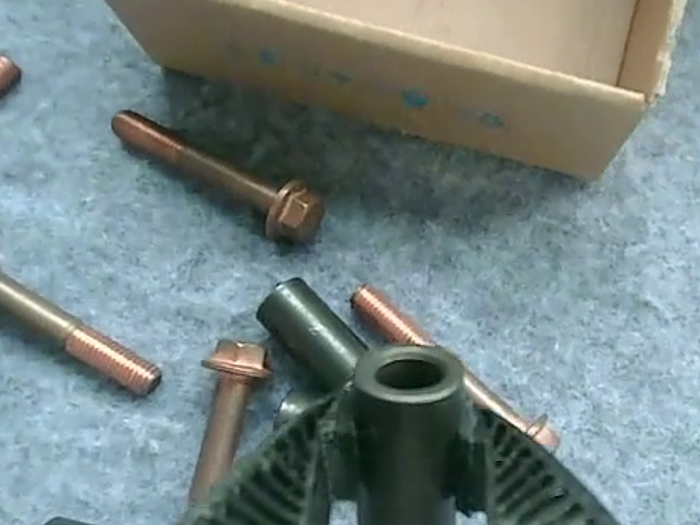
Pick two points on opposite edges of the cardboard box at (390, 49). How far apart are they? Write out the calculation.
True size ≈ 15.8 cm
Opposite edges: (144, 49), (671, 49)
Apparent size = 671 − 144 = 527 px
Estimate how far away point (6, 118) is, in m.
0.23
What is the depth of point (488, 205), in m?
0.22
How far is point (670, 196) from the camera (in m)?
0.22
